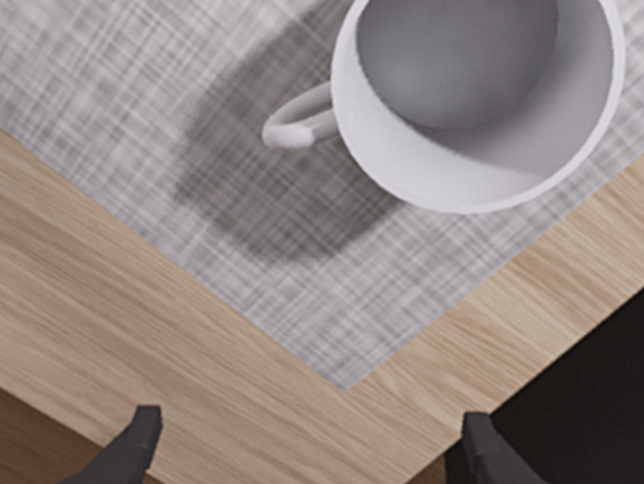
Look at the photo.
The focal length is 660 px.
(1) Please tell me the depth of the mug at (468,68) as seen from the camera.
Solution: 0.286 m.
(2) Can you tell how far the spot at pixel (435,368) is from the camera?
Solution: 0.365 m.
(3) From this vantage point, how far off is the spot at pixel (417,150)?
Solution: 0.267 m.
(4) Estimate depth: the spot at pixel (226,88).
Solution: 0.307 m.
